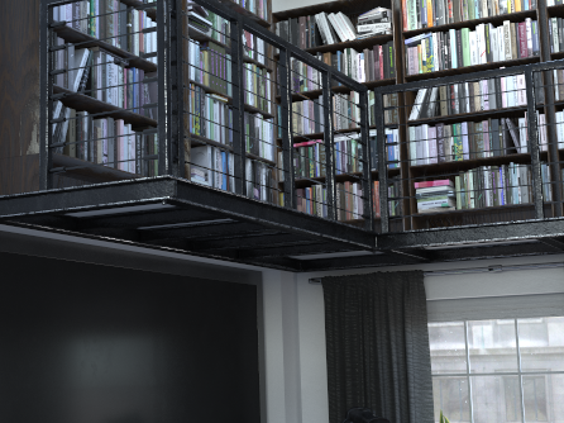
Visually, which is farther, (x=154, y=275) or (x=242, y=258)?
(x=242, y=258)

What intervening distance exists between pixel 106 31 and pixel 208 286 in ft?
6.44

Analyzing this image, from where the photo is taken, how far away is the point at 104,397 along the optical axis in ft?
18.3

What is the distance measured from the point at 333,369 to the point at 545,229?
191 centimetres

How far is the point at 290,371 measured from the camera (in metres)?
7.25

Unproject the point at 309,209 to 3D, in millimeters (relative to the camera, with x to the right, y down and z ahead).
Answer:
(172, -14, 7213)

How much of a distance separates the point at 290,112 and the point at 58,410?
1.78 meters

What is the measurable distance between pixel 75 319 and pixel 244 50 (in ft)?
6.57

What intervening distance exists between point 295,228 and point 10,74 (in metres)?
1.48

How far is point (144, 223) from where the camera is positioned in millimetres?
5009

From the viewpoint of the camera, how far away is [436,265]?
23.2ft

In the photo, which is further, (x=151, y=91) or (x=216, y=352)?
(x=216, y=352)

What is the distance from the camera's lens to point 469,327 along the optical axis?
23.3ft

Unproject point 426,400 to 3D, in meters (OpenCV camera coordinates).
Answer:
(0.88, 1.15, 6.92)

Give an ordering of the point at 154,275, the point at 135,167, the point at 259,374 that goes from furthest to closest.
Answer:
the point at 259,374 → the point at 154,275 → the point at 135,167

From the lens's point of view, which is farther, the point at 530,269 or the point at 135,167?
the point at 530,269

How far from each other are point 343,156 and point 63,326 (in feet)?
8.11

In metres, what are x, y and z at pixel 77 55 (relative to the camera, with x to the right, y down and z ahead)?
(-0.93, -0.71, 5.05)

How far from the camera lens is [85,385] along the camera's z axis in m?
5.44

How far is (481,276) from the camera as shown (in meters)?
6.95

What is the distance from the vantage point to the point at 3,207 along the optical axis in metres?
4.63

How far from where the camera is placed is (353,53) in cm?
723

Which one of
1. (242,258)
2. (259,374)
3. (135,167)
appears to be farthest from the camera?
(259,374)
